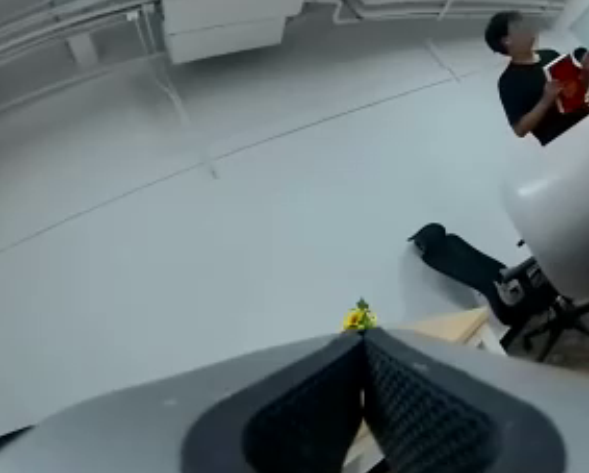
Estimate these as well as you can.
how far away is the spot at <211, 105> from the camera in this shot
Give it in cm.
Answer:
195.8 cm.
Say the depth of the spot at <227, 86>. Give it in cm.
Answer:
202.5 cm.
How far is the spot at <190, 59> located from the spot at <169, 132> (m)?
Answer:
0.495 m.
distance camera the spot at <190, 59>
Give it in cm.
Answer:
181.4 cm.
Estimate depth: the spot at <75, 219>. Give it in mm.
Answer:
1626 mm.
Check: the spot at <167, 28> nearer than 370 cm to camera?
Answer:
Yes.
